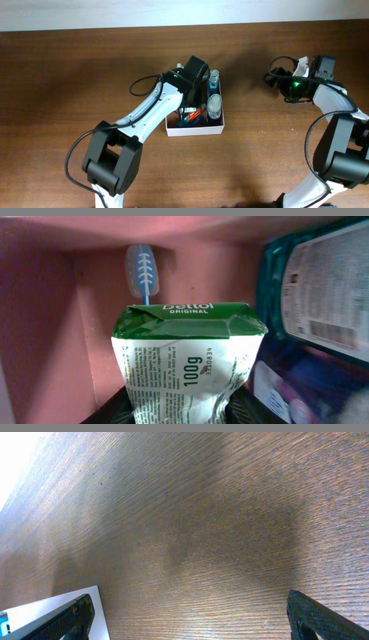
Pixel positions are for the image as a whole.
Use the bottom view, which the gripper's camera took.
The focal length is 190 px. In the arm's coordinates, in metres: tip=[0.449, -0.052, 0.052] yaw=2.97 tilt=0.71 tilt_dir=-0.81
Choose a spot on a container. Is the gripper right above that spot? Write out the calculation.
Container: at (46, 604)
Where the gripper would land: (228, 578)
Gap right in the image ≈ -0.187 m
Gap up in the image ≈ -0.047 m
Image right, in the arm's axes = (cos(yaw), sin(yaw)) = (cos(2.97), sin(2.97)) = (-0.985, 0.171)
Image up, in the arm's axes = (-sin(yaw), cos(yaw)) = (-0.171, -0.985)
Move = gap right × image right + gap up × image up = -0.187 × (-0.985, 0.171) + (-0.047) × (-0.171, -0.985) = (0.192, 0.014) m
Goal = tip + move = (0.449, -0.052) + (0.192, 0.014) = (0.641, -0.038) m
Distance to move = √(0.192² + 0.014²) = 0.193 m
Lined up (within 0.02 m)? 0.193 ≥ 0.02, so no
